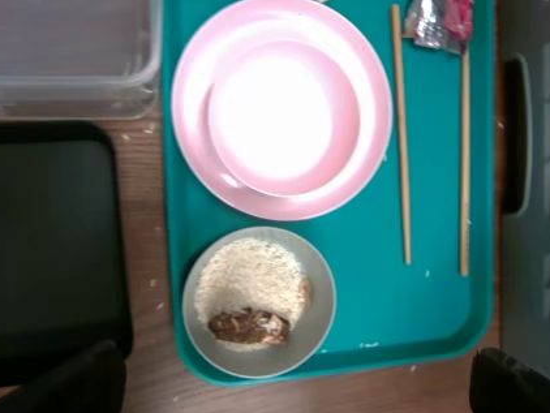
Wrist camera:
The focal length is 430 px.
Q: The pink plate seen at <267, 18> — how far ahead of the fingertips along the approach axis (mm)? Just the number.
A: 313
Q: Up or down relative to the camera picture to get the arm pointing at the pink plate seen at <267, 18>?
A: up
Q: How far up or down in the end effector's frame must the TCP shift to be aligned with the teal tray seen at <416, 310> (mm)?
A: down 195
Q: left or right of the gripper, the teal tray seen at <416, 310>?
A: right
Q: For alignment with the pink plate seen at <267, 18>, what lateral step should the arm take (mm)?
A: left 27
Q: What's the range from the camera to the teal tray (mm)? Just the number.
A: 415
